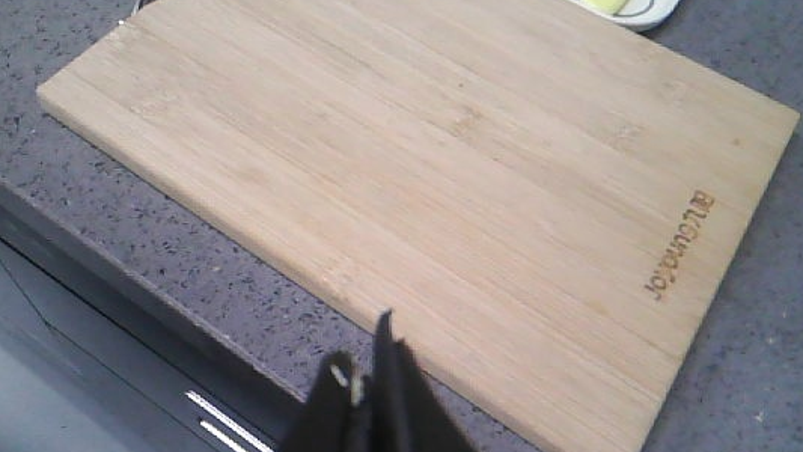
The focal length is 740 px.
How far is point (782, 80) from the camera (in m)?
0.44
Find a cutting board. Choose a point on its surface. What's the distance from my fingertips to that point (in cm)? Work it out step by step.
Where the fingertips would meet: at (374, 407), depth ≈ 11.7 cm
Cutting board: at (442, 145), depth ≈ 37.7 cm
Forward = object depth − fingertip depth = 37.7 − 11.7 = 26.0 cm
Right of the fingertips ≈ 4.1 cm
Down from the fingertips ≈ -6.2 cm
Straight-line distance = √(forward² + right² + down²) = √(26.0² + 4.1² + (-6.2)²) = 27.0 cm
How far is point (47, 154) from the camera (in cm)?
37.8
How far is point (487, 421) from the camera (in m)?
0.32
